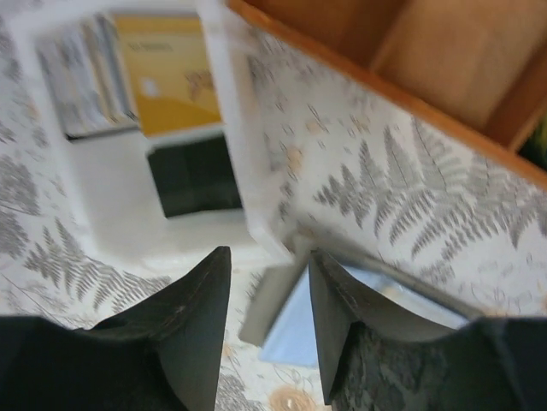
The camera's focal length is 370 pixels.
Of the orange tray near <418, 107> and the opened card holder near <290, 333>, the one sitting further away is the opened card holder.
Along the camera's viewing axis, the spot at <61, 245> is 13.1 inches out.
Along the camera's viewing axis, the spot at <280, 359> is 10.9 inches out.
The estimated distance from the opened card holder near <290, 333> to the spot at <280, 359> is 1.0 inches.
A string stretched from the orange tray near <418, 107> to the spot at <61, 245> would measure 12.4 inches.
The spot at <338, 145> is at a depth of 10.1 inches.
